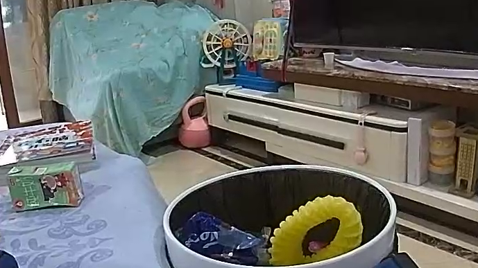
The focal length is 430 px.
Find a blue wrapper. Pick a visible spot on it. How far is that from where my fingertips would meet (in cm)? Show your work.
Where the fingertips would meet: pixel (198, 247), depth: about 12.9 cm
Blue wrapper: pixel (206, 235), depth: about 32.6 cm
Forward = object depth - fingertip depth = 32.6 - 12.9 = 19.7 cm
Right of the fingertips: about 0.8 cm
Down from the fingertips: about 4.5 cm
Distance = sqrt(forward^2 + right^2 + down^2) = sqrt(19.7^2 + 0.8^2 + 4.5^2) = 20.2 cm
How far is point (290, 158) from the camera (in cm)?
154.2
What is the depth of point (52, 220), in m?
0.408
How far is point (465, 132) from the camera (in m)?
1.026
